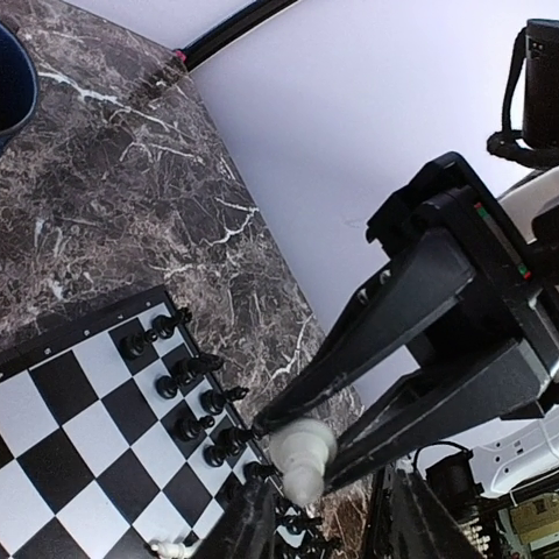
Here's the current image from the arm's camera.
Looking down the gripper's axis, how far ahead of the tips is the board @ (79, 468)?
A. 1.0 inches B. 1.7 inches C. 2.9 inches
B
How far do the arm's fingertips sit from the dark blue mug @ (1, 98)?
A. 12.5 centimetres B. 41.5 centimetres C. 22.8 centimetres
C
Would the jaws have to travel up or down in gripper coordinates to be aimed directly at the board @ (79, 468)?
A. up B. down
B
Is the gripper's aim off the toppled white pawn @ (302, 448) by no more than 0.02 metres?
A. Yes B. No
A
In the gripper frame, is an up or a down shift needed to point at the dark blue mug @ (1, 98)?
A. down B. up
B
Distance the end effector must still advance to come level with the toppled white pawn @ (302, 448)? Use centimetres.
1.3 centimetres
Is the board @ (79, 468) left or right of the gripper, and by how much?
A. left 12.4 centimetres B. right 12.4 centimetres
A
